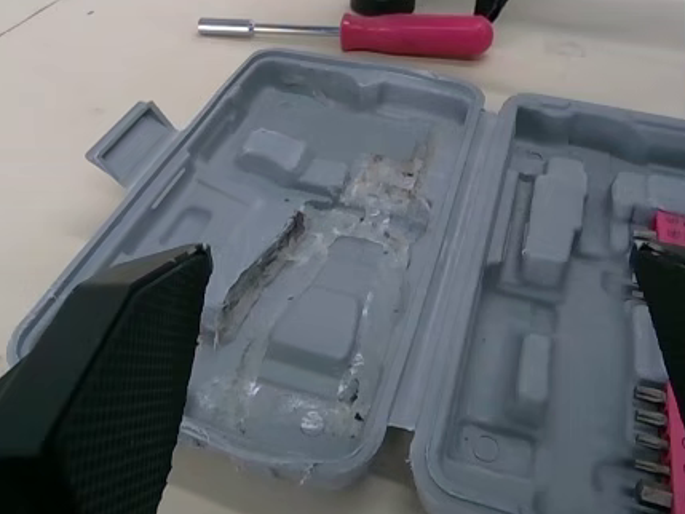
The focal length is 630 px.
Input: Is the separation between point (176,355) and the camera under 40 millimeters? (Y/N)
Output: N.
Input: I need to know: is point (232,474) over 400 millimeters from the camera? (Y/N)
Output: N.
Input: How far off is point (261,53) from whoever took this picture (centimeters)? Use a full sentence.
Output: Relative to the camera, point (261,53) sits at a depth of 30.9 centimeters.
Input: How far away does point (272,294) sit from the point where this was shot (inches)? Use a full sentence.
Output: The distance between the lens and point (272,294) is 8.8 inches.
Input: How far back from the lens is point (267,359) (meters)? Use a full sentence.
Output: In camera coordinates, point (267,359) has a depth of 0.207 meters.
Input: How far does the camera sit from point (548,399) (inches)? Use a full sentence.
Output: The range from the camera to point (548,399) is 7.5 inches.
